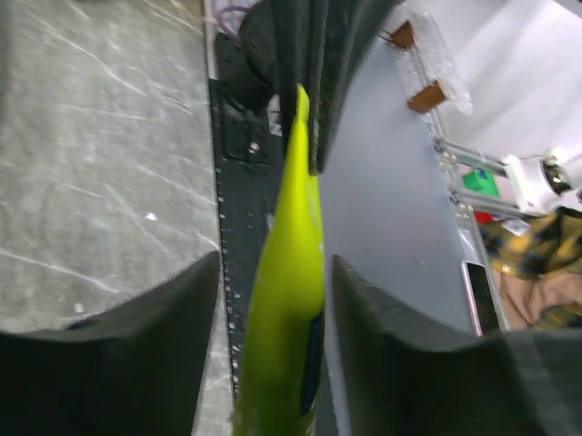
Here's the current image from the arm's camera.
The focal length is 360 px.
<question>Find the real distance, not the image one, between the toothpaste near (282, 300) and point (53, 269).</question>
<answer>~28 cm.</answer>
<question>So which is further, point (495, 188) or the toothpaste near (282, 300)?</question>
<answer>Point (495, 188).</answer>
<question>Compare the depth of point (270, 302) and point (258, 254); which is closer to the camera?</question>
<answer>Point (270, 302).</answer>
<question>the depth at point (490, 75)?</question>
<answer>~113 cm.</answer>
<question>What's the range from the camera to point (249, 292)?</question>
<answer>~39 cm.</answer>
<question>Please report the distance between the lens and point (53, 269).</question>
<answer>~30 cm.</answer>
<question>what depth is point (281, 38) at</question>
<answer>~8 cm.</answer>
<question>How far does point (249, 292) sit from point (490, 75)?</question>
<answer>~114 cm.</answer>
